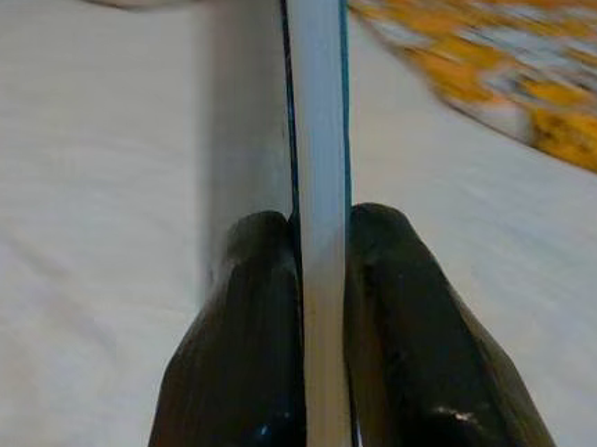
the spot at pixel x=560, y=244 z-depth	45.8 cm
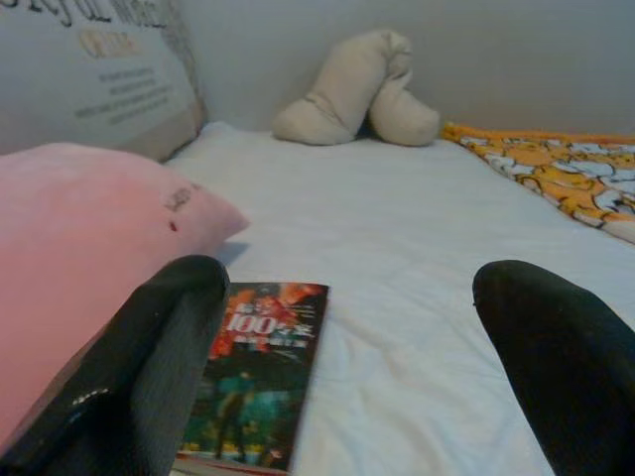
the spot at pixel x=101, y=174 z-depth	36.1 cm
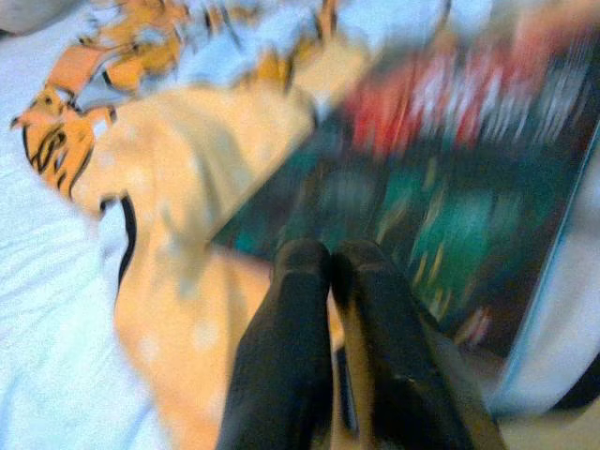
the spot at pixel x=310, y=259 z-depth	8.8 cm
